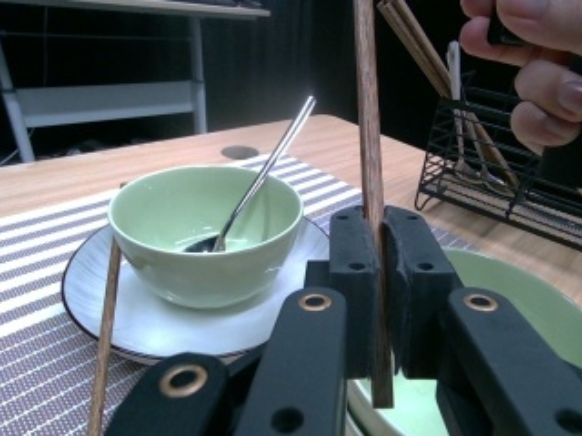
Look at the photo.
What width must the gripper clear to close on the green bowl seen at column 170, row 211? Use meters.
Something like 0.101 meters.
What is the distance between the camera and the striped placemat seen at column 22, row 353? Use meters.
0.227 meters.
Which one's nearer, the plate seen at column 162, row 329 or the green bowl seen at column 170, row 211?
The nearer one is the plate.
